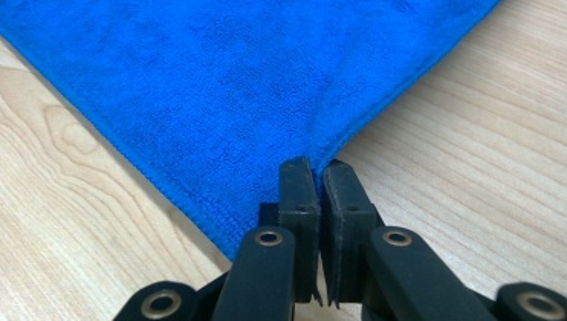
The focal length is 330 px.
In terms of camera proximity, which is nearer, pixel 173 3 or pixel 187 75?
pixel 187 75

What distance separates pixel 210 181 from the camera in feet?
0.453

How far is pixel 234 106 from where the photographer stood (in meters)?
0.160

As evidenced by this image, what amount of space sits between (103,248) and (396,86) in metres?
0.141

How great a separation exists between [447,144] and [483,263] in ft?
0.161

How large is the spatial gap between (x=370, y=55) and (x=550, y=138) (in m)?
0.083

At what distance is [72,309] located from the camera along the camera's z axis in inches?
5.08

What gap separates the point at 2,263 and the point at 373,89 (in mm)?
175

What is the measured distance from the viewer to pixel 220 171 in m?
0.140

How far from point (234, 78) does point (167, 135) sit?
4.3 centimetres

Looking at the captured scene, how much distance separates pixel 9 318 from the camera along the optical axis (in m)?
0.131

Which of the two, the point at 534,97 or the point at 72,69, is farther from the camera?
the point at 72,69

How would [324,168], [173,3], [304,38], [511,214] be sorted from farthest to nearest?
[173,3]
[304,38]
[511,214]
[324,168]

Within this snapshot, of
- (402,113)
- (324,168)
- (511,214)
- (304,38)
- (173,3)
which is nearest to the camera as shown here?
(324,168)

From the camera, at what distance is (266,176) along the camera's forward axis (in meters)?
0.134

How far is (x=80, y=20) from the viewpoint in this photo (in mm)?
202

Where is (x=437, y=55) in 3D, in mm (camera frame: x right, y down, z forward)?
(69, -47, 149)

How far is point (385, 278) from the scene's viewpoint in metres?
0.060

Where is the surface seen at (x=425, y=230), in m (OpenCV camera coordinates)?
(0.055, 0.027, 0.127)

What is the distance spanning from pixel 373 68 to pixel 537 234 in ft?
0.304

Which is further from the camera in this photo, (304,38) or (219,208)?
(304,38)

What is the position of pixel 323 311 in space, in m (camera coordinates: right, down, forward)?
(0.014, 0.054, 0.119)

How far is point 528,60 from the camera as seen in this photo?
15.4 centimetres
